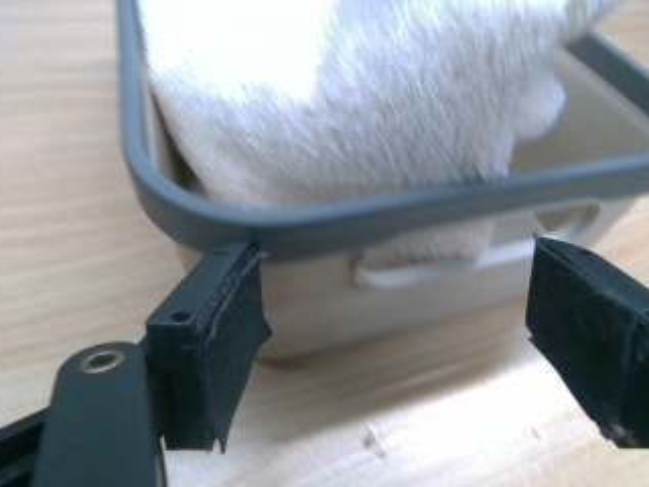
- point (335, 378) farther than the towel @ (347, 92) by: 5.8cm.
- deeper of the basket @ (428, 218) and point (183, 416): The basket @ (428, 218).
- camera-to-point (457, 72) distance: 9.8cm.
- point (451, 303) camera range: 17.8cm.
